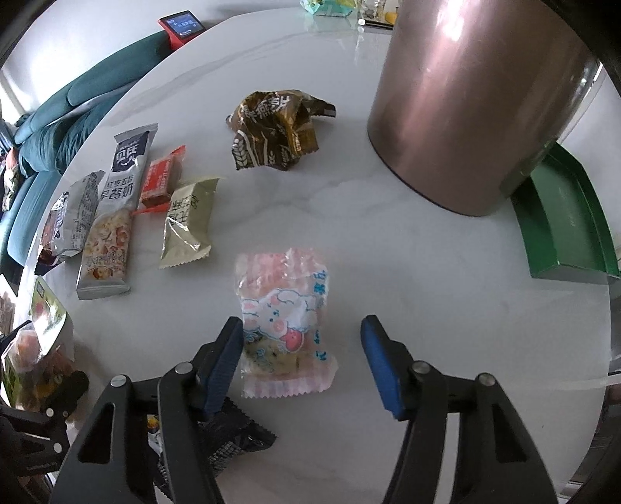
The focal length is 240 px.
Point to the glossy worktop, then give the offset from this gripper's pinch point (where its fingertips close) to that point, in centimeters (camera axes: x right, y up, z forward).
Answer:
[426,271], offset (7.7, 2.9, 0.9)

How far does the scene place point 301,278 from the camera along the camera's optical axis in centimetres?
11.5

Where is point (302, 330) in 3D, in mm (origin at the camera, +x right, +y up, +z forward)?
(-1, -33, 108)

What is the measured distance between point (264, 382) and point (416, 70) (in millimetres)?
187

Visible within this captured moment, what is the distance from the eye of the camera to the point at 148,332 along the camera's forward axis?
0.12m

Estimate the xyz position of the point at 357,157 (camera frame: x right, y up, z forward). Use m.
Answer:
(0.042, 0.079, 0.170)

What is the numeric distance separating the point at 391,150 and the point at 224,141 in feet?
0.44

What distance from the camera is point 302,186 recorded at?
0.16 meters

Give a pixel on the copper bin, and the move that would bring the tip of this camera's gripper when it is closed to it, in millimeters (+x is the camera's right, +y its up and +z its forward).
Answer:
(477, 104), offset (90, 117, -50)

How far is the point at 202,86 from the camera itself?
21.7 centimetres

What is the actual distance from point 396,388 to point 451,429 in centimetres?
9.8

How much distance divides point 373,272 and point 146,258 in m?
0.15

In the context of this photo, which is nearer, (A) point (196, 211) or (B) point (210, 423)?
(B) point (210, 423)

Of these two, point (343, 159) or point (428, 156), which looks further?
point (343, 159)

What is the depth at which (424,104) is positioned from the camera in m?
0.10

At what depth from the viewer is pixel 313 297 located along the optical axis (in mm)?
111

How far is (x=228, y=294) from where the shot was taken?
0.13 metres

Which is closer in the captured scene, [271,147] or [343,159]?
[271,147]

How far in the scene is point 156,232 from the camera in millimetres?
147
